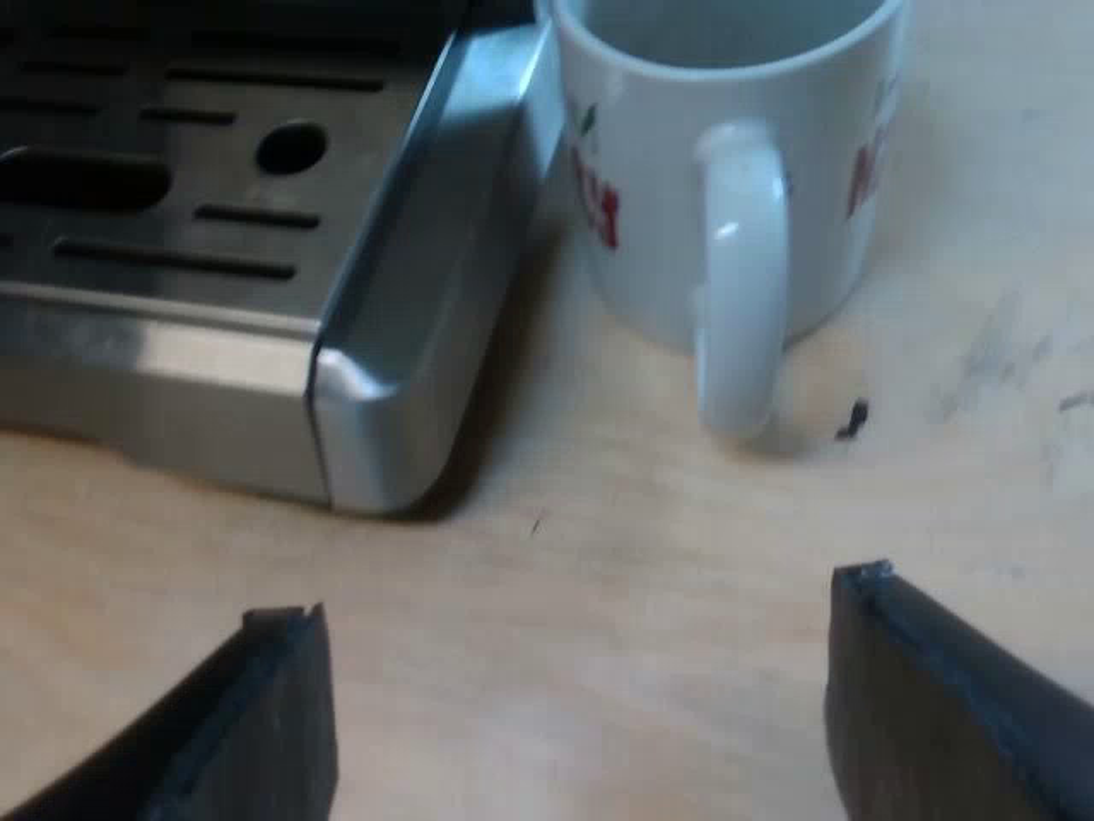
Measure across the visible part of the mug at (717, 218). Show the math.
True size ≈ 7.5 cm
Endpoints: (583, 218), (872, 218)
Size in the image = 872 - 583 = 289 px
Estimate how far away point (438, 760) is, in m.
0.241
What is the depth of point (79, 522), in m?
0.287
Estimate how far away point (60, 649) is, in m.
0.267
